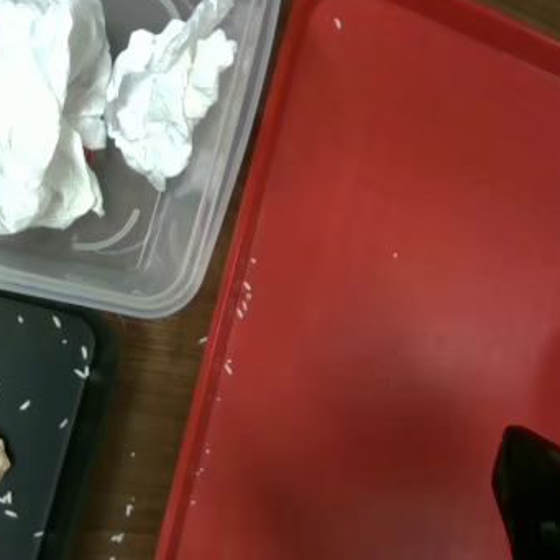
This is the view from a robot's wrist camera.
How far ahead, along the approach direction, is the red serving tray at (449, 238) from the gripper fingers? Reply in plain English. Depth-wise, along the approach, the red serving tray at (449, 238) lies in front of the fingers by 24.0 centimetres.
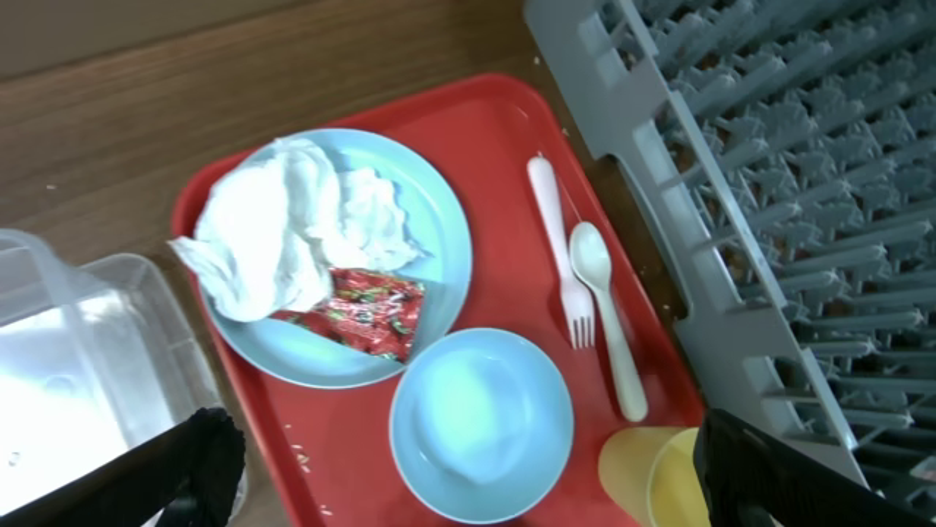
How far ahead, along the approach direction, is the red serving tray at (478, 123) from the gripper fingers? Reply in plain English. Depth-wise, along the approach, the red serving tray at (478, 123) lies in front of the fingers by 33.3 centimetres.
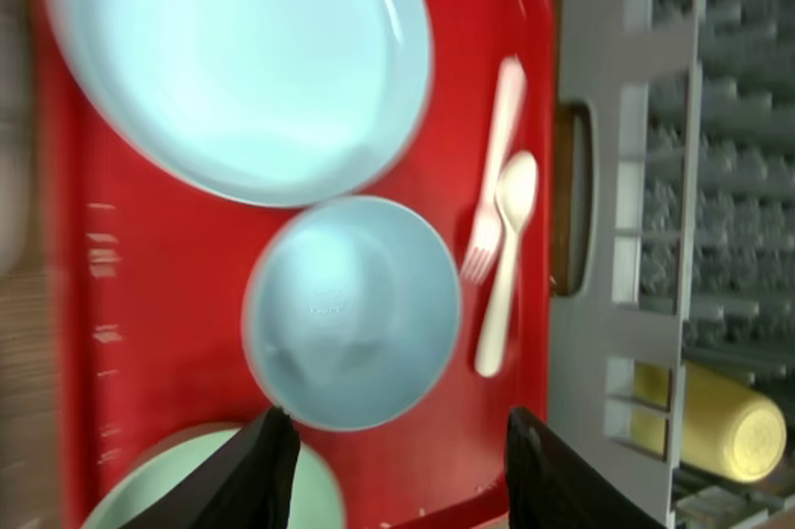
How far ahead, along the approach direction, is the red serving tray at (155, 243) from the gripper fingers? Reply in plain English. Depth-wise, along the approach, the red serving tray at (155, 243) lies in front of the fingers by 14.9 centimetres.
